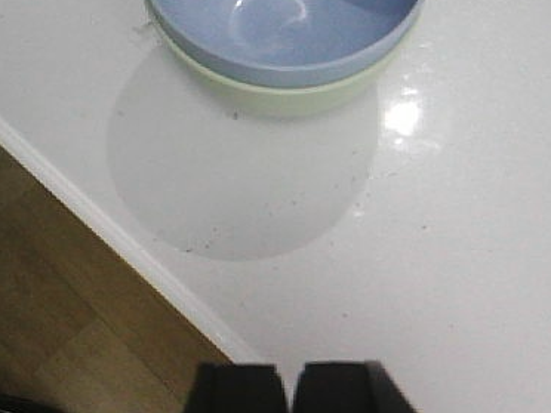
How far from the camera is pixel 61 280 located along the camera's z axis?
3.736 ft

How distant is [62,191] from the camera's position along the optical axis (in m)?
0.36

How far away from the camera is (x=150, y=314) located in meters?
1.12

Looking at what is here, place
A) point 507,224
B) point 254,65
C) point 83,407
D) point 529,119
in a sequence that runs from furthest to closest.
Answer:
point 83,407, point 529,119, point 507,224, point 254,65

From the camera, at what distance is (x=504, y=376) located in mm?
330

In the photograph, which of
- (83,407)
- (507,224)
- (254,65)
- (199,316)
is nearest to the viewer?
(254,65)

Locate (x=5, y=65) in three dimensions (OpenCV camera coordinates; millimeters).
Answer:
(-144, -75, 392)

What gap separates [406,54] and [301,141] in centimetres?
8.2

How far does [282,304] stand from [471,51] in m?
0.18

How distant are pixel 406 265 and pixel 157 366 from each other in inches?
31.59

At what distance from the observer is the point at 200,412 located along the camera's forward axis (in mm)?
94

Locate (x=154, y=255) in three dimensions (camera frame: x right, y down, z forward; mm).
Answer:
(-58, 23, 349)

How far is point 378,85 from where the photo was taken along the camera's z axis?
0.40 meters

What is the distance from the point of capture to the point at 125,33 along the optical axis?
0.40m

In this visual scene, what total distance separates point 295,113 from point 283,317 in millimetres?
96

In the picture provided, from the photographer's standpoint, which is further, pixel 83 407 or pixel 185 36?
pixel 83 407

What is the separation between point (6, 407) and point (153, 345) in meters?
0.22

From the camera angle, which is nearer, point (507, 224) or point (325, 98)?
point (325, 98)

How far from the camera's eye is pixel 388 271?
0.35 metres

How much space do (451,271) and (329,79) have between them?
0.11m

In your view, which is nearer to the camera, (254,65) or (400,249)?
(254,65)

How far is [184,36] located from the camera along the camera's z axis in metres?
0.32

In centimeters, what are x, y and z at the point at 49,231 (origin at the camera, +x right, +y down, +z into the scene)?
(-36.2, 4.1, 117.2)
